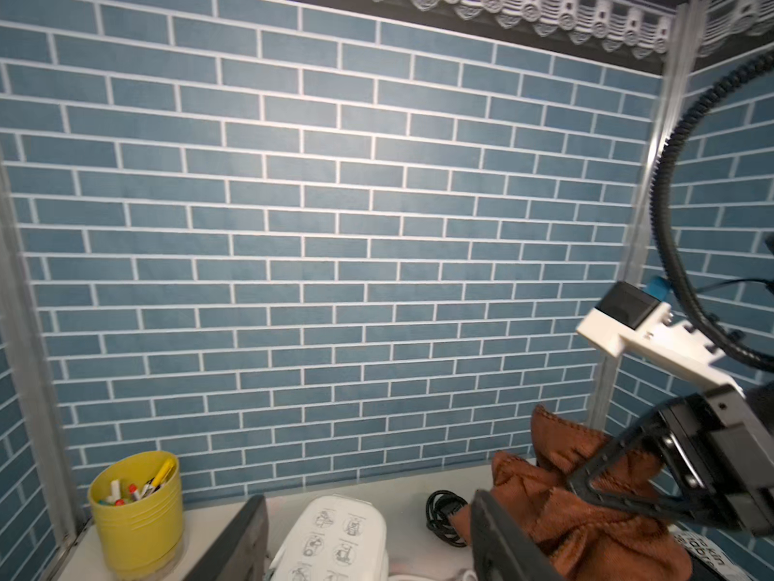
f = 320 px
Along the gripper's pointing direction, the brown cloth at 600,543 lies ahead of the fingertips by 5.5 cm.
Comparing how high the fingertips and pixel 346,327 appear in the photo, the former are lower.
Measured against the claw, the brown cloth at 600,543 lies right.
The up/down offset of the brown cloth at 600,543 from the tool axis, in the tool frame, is 12.1 cm down.
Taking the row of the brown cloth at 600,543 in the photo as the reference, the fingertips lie above it.
